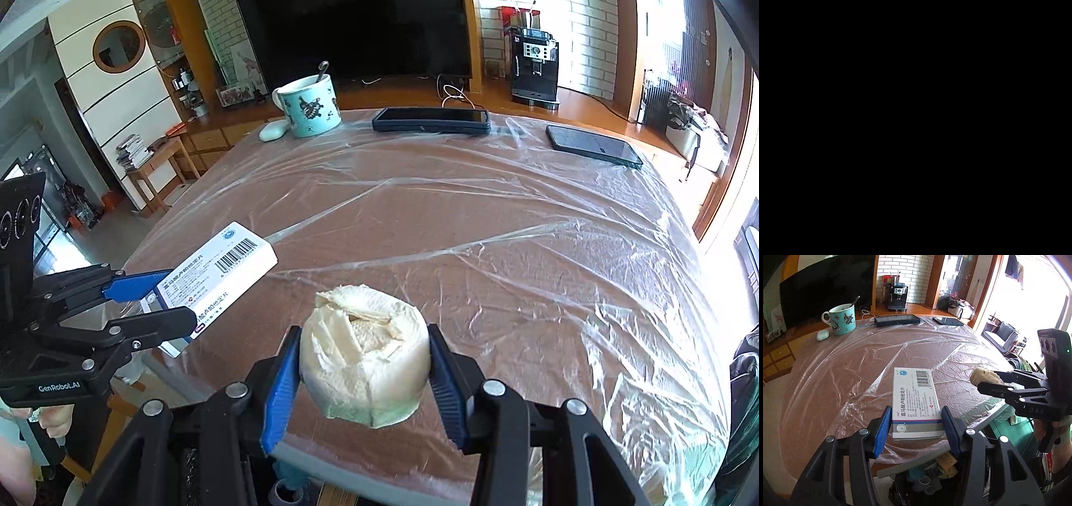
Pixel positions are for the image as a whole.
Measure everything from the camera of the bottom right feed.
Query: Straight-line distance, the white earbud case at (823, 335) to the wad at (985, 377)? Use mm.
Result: about 423 millimetres
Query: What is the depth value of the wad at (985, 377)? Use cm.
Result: about 14.6 centimetres
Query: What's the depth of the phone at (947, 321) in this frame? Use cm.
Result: about 45.2 centimetres
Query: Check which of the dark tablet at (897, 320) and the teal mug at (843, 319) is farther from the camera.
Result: the dark tablet
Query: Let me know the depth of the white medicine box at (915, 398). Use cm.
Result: about 12.3 centimetres
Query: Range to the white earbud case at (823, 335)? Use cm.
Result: about 26.0 centimetres
